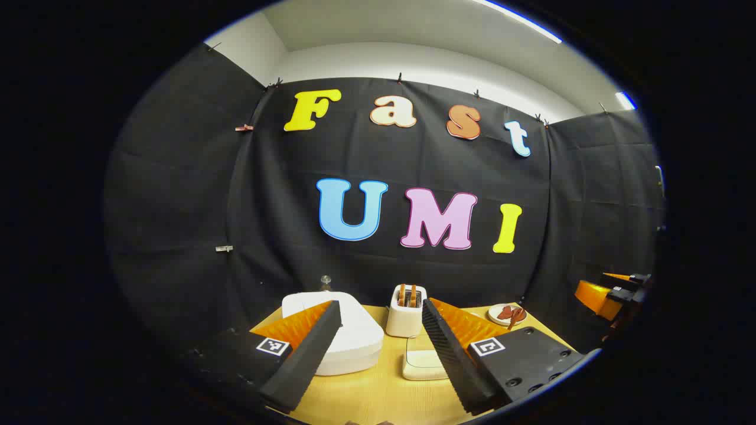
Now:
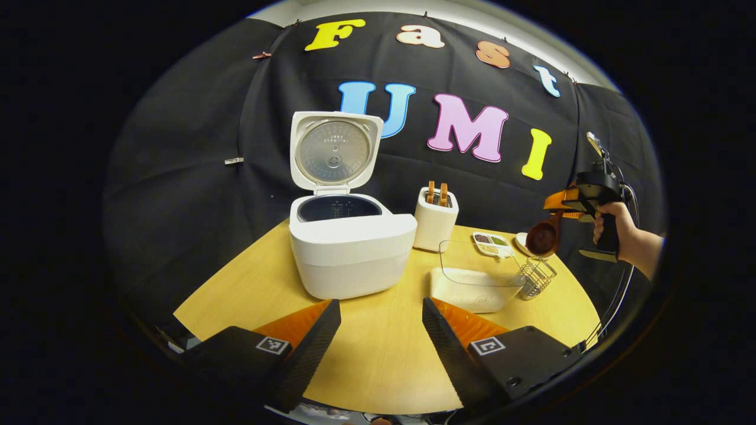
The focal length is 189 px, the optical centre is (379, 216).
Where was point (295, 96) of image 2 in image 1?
[276, 189]
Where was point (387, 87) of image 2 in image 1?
[361, 185]
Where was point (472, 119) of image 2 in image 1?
[442, 211]
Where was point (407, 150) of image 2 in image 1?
[382, 250]
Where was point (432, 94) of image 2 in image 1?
[403, 189]
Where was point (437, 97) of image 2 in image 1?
[408, 192]
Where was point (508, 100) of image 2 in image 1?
[477, 178]
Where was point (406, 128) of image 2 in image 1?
[380, 229]
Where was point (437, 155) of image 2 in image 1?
[410, 251]
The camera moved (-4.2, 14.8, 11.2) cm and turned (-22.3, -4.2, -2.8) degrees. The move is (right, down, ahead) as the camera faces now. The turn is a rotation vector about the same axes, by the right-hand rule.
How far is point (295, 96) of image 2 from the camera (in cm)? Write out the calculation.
In image 1: (276, 189)
Lens distortion: too large to triangulate
Estimated depth ≈ 63.3 cm
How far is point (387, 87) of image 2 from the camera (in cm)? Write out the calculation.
In image 1: (361, 185)
Lens distortion: too large to triangulate
Estimated depth ≈ 61.9 cm
